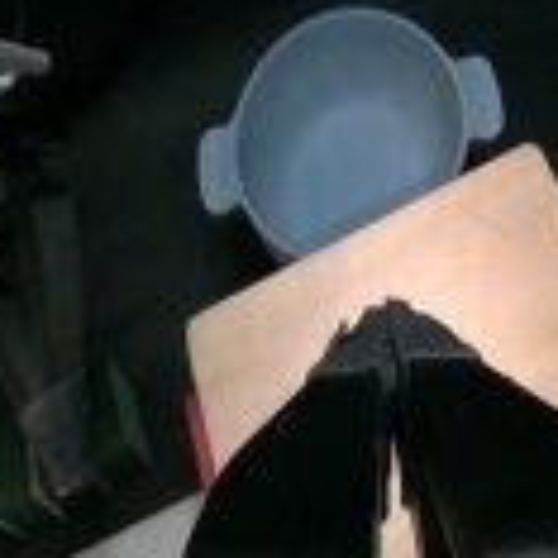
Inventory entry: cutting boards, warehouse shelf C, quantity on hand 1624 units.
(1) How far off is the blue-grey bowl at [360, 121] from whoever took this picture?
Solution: 45 cm
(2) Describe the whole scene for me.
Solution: A black gripper reaches in from the bottom over a light tan board with rounded corners. Beyond the board is an empty blue-grey pot or bowl with two handles, resting on a dark surface. Some dim, blurry objects are on the left, and a bit of red shows at the board's left edge.
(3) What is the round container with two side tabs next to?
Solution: It is next to a light tan board, which overlaps its lower edge.
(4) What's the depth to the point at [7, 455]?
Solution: 38 cm
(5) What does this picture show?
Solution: It shows a black gripper above a pale tan board, with a blue-grey two-handled bowl behind it on a dark surface.
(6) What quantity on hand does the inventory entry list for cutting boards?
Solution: The entry lists 1624 units on hand.
